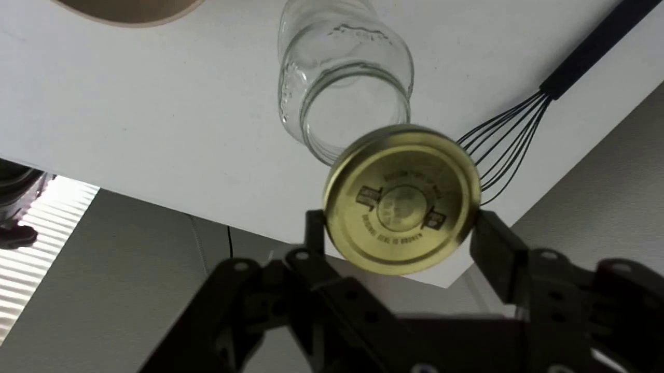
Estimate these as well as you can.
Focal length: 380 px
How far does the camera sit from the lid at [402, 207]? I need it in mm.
Looks like 164mm.
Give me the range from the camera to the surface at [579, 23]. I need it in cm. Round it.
I'd say 35cm.
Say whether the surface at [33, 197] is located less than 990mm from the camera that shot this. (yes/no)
Yes.
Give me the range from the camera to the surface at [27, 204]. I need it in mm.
I'd estimate 749mm.
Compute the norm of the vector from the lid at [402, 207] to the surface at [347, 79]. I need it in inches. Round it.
Estimated: 3in.
